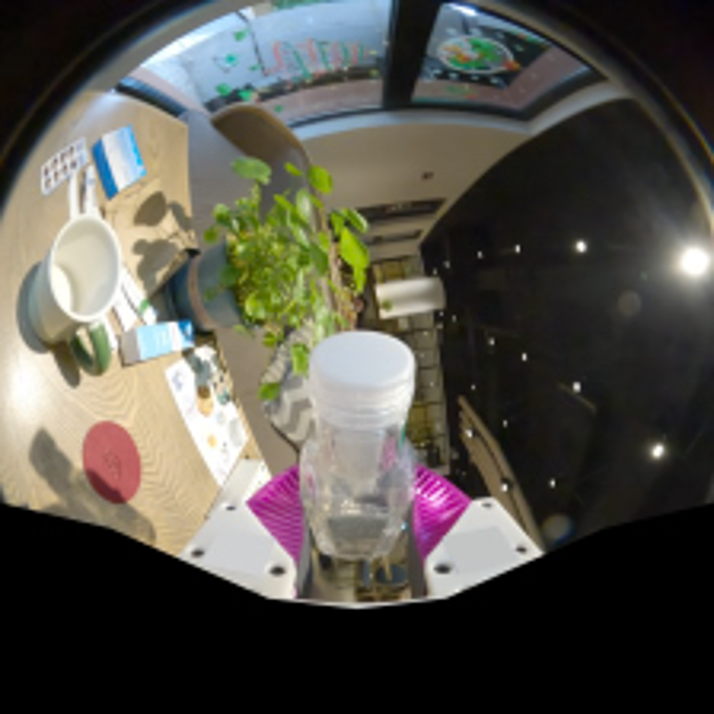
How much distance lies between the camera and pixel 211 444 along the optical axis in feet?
1.285

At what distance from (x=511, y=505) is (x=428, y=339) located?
3.723 m

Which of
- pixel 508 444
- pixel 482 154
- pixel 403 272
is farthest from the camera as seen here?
pixel 403 272

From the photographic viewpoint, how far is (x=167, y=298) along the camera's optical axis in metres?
0.324

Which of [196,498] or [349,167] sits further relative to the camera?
[349,167]

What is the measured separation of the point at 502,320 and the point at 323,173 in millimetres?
4083

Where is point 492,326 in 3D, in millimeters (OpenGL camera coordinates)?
(2129, 465, -4030)

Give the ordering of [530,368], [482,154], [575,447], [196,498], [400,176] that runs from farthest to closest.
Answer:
[530,368], [575,447], [400,176], [482,154], [196,498]

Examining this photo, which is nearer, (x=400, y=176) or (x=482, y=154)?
(x=482, y=154)

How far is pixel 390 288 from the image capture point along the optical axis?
5.093 metres

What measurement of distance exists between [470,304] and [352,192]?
309.3 centimetres

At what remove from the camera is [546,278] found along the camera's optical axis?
103.66 inches

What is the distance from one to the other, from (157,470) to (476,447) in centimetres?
559.5

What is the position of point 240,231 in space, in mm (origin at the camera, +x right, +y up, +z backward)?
(-145, 155, -300)

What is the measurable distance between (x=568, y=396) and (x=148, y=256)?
369.8 centimetres

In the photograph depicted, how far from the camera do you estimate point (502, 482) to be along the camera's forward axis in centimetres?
369.6

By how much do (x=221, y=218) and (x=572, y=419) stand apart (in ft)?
12.025

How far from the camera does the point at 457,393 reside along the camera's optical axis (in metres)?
5.506

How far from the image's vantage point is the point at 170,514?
24.7cm

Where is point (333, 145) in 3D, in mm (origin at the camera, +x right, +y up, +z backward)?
(-155, 1337, -1382)

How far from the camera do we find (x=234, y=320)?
34.9 centimetres

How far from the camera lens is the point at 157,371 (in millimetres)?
299

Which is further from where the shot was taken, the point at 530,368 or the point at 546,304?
the point at 530,368
